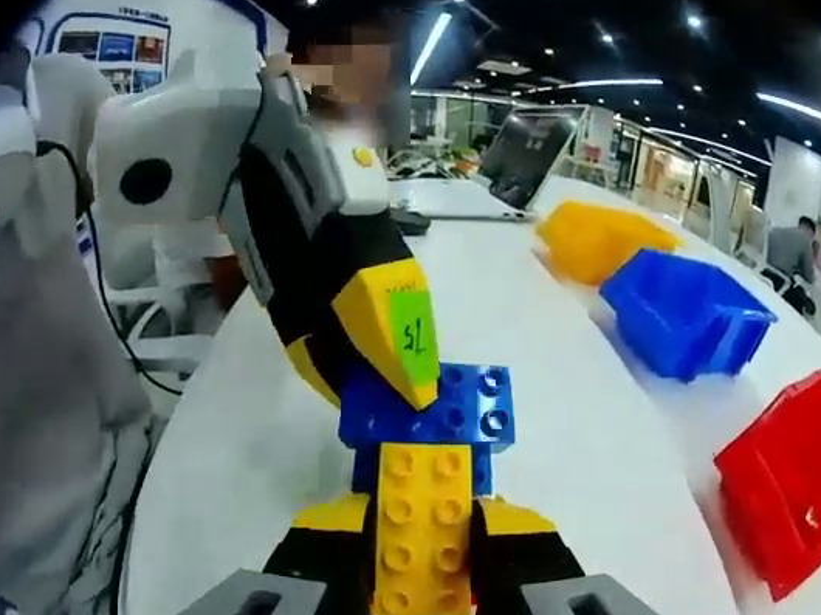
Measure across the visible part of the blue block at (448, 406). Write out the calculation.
Real span ≈ 6.0 cm
Edge pixels: (341, 405), (512, 408)
Span in pixels = √((512 − 341)² + (408 − 405)²) = 171 px
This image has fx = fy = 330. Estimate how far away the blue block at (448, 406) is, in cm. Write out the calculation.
Distance from the camera = focal length × real span / span in pixels = 330 × 6.0 / 171 = 11.6 cm
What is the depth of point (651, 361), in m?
0.232
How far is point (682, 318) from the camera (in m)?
0.290
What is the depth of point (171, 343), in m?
0.373
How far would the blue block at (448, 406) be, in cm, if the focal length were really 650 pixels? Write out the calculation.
Distance from the camera = focal length × real span / span in pixels = 650 × 6.0 / 171 = 22.8 cm
